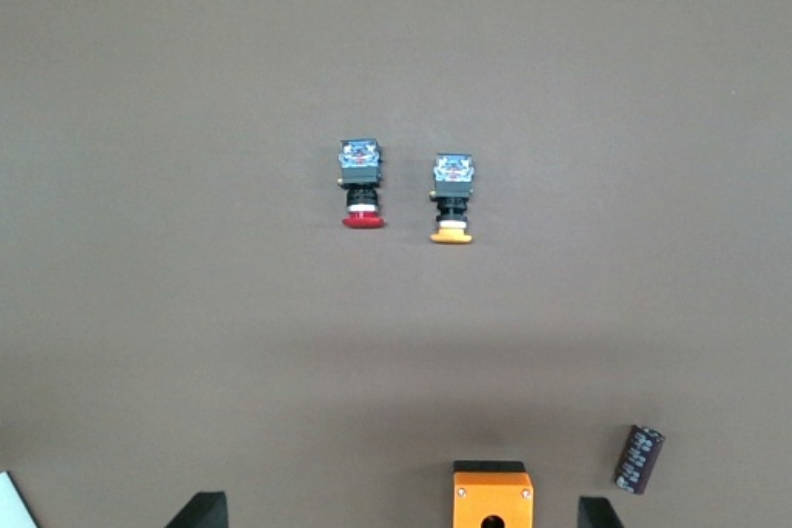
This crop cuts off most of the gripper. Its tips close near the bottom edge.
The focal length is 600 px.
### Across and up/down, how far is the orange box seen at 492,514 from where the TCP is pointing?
right 0.055 m, down 0.184 m

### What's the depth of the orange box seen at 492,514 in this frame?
about 0.543 m

